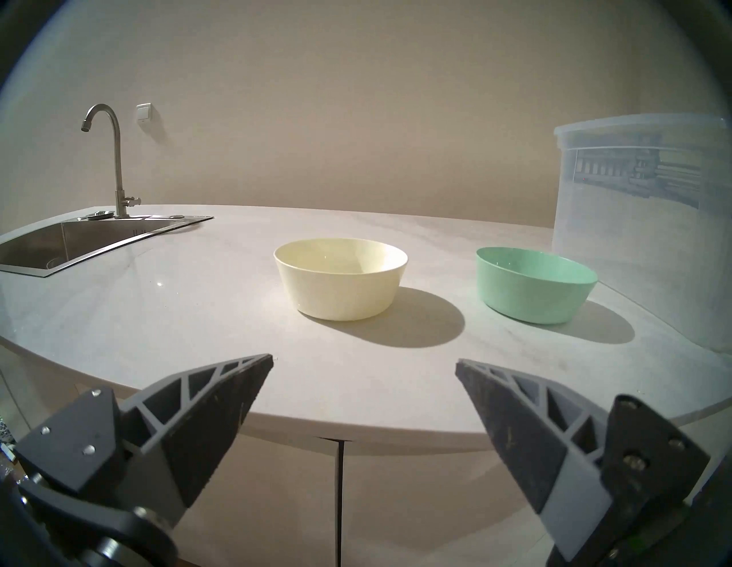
Measured from the camera, is the cream bowl @ x=340, y=276 farther than the spot at pixel x=144, y=152?
Options: No | Yes
No
what is distance of the spot at pixel x=283, y=100 to the camera
Options: 194.7 cm | 102.5 cm
102.5 cm
How much is the distance from the mint-green bowl @ x=534, y=288 to the spot at pixel x=283, y=100?
Options: 199.1 cm | 117.4 cm
117.4 cm
Along the viewing direction, how far away is the mint-green bowl @ x=534, y=288?
Options: 9.1 cm | 14.1 cm | 22.0 cm
22.0 cm
Now determine: the spot at pixel x=260, y=61 or the spot at pixel x=166, y=196, which is farther from the camera?
Options: the spot at pixel x=166, y=196 | the spot at pixel x=260, y=61
the spot at pixel x=166, y=196
